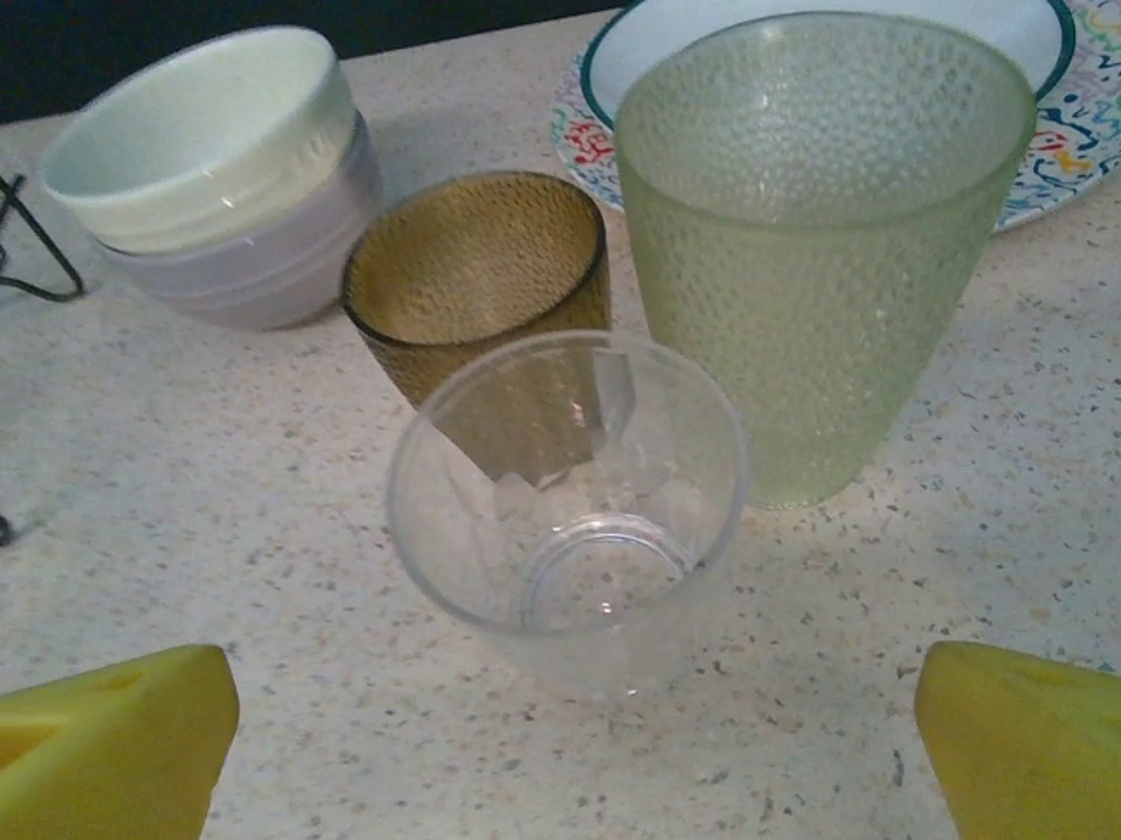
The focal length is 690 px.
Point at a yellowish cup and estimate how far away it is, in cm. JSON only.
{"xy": [824, 245], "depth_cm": 11.7}
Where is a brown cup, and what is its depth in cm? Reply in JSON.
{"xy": [479, 289], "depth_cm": 22.0}
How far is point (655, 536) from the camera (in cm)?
21.2
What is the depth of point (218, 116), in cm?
29.1
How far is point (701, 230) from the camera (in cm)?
12.8
